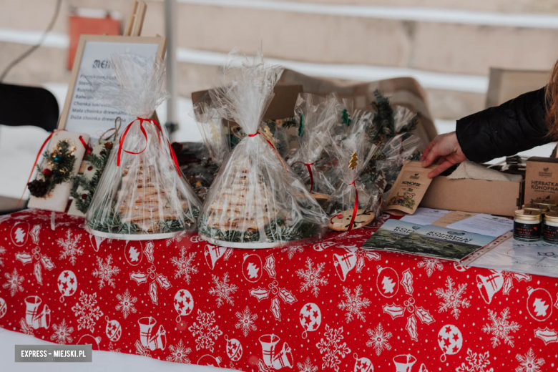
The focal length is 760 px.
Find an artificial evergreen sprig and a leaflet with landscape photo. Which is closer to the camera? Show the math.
Artificial evergreen sprig: pixel (91, 182), depth ≈ 181.7 cm
Leaflet with landscape photo: pixel (441, 242), depth ≈ 162.0 cm
Compare the depths: 162.0 < 181.7
Answer: leaflet with landscape photo
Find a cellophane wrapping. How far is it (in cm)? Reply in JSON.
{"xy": [255, 173], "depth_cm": 163.0}
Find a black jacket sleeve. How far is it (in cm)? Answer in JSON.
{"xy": [504, 128], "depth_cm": 181.1}
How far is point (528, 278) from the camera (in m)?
1.468
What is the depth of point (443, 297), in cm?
150.9
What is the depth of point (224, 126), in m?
1.928
